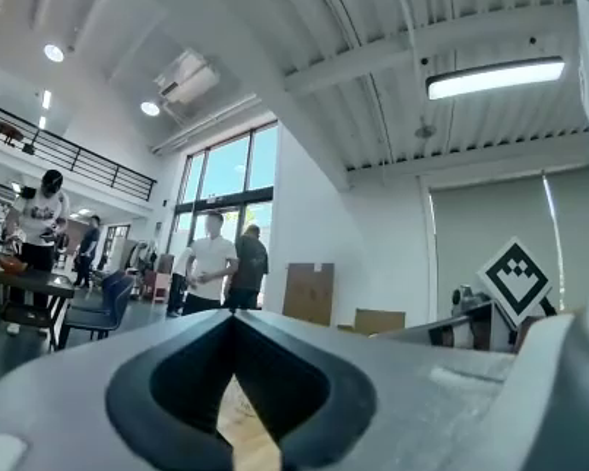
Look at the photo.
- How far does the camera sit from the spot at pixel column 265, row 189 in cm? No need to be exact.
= 410
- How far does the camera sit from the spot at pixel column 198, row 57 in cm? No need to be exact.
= 329
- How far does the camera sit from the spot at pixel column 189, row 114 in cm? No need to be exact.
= 496
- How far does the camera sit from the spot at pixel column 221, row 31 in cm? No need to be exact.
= 96
